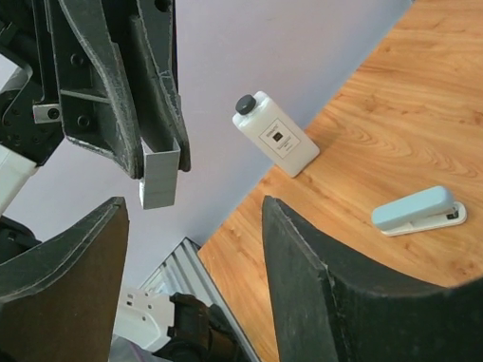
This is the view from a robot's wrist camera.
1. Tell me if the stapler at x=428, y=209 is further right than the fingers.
Yes
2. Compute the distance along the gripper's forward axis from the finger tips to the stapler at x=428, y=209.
7.2 in
